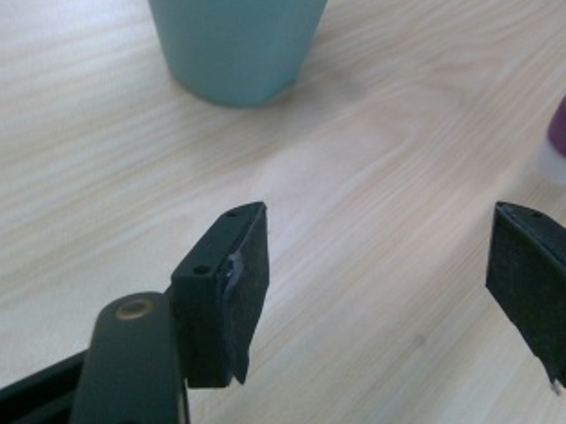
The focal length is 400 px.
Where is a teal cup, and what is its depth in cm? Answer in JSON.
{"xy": [237, 31], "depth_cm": 15.8}
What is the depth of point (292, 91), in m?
0.223
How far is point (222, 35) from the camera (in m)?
0.160
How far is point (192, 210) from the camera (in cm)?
17.7
